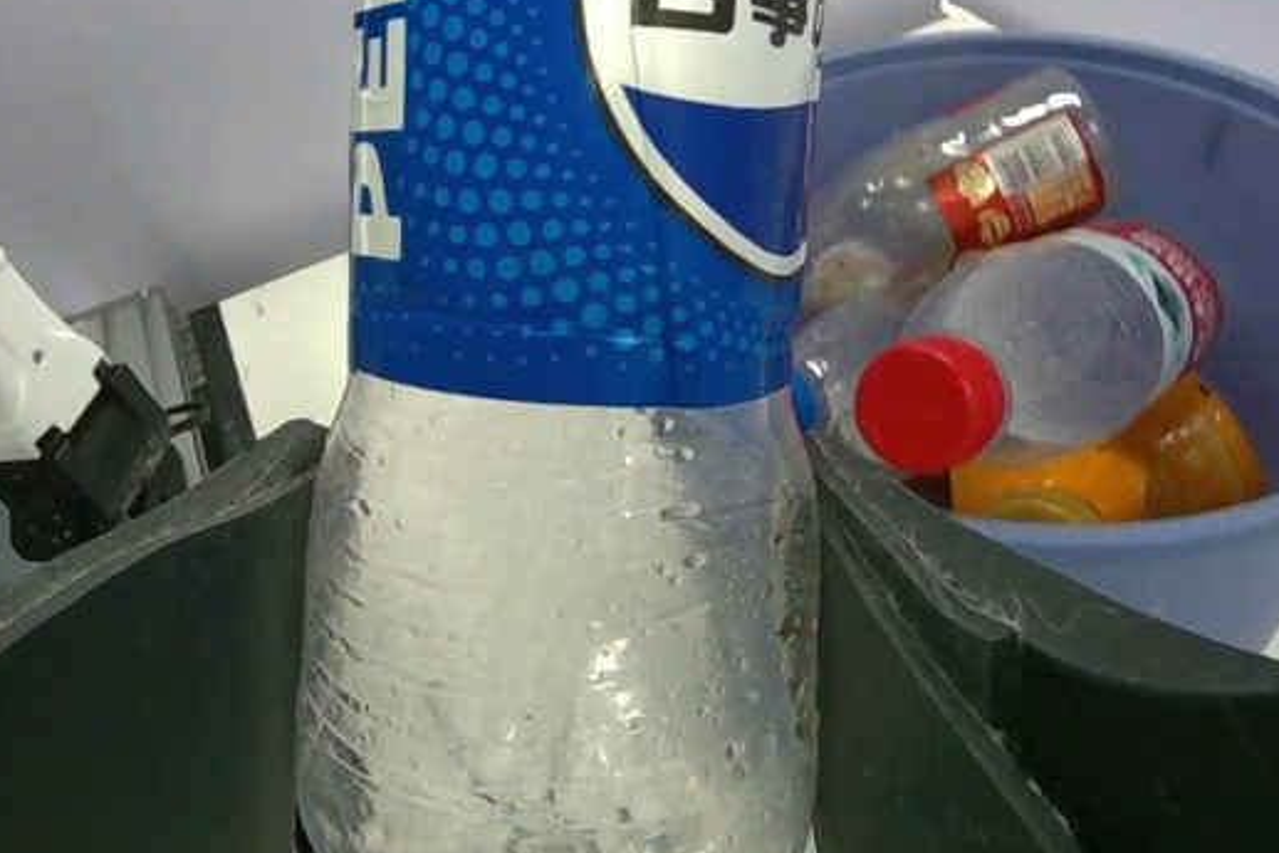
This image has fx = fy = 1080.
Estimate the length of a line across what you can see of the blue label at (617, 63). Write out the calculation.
Actual span ≈ 4.4 cm
Endpoints: (360, 56), (817, 69)
Span in the image = √((817 - 360)² + (69 - 56)²) = 457 px
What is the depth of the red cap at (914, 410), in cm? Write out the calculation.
Actual span ≈ 3.5 cm
Endpoints: (863, 436), (998, 368)
Span in the image = √((998 - 863)² + (436 - 368)²) = 151 px
Depth = focal length · actual span / span in the image = 1080 · 3.5 / 151 = 25.0 cm
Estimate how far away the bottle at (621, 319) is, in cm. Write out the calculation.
Actual span ≈ 4.4 cm
Endpoints: (352, 312), (790, 325)
Span in the image = √((790 - 352)² + (325 - 312)²) = 438 px
Depth = focal length · actual span / span in the image = 1080 · 4.4 / 438 = 10.8 cm
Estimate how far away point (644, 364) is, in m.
0.098
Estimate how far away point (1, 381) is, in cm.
49.5
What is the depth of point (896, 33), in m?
1.003
